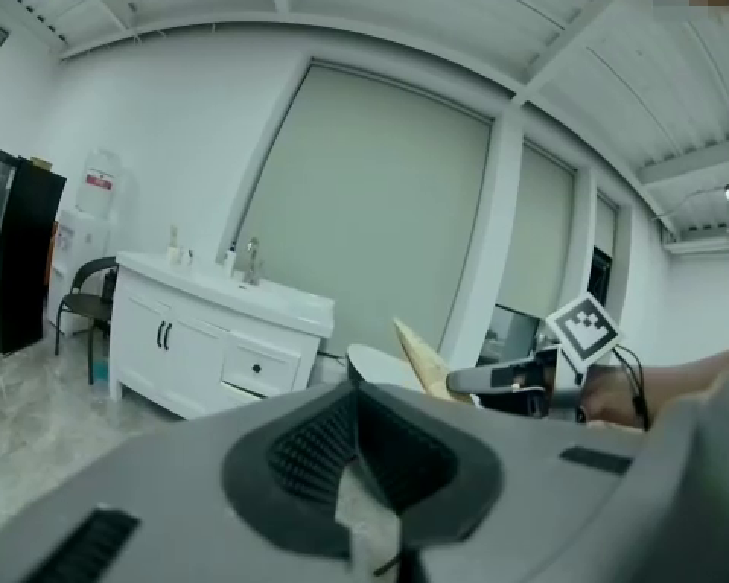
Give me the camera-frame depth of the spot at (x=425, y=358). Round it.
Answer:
Looking through the camera, the spot at (x=425, y=358) is about 30 cm away.
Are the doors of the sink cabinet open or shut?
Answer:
The cabinet doors are shut.
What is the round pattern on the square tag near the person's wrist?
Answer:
The pattern isn't round; it's blocky, black and white.
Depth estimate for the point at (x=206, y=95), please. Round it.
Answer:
The point at (x=206, y=95) sits 111 cm from the camera.
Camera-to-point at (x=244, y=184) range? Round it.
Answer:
The z-distance from the camera to the point at (x=244, y=184) is 126 cm.
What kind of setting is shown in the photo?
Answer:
It is an indoor room with white walls, a sink cabinet and a shiny tiled floor.
